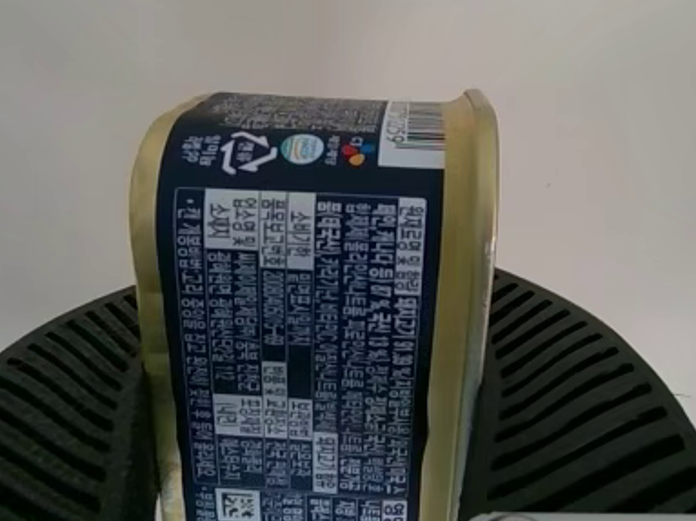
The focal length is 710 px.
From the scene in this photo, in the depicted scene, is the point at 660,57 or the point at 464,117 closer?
the point at 464,117

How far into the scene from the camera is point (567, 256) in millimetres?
259

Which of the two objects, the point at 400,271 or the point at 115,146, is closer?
the point at 400,271

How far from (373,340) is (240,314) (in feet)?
0.061

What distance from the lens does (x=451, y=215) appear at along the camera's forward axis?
92 millimetres

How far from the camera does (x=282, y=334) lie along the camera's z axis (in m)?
0.098

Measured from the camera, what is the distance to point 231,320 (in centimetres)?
9.9

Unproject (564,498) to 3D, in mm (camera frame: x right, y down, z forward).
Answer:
(25, 27, 80)

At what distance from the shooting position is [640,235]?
264mm

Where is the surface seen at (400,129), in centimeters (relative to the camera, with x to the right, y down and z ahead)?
(0.7, -1.8, 9.6)

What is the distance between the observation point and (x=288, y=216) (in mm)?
93

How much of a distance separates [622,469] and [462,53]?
18.4cm

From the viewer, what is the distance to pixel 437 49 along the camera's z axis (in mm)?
238

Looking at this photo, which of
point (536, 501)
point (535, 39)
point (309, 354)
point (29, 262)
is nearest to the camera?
point (536, 501)

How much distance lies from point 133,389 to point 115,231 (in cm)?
13.4

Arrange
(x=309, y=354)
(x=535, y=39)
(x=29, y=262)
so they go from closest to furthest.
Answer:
(x=309, y=354) → (x=29, y=262) → (x=535, y=39)

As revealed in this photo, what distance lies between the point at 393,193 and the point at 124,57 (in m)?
0.156

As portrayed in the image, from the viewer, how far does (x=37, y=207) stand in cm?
21.8

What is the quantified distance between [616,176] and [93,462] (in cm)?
22.3

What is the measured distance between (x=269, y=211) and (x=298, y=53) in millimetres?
148

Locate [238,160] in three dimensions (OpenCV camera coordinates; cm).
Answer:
(-1.4, -1.3, 9.4)

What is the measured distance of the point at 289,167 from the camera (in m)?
0.093

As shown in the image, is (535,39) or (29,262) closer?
(29,262)
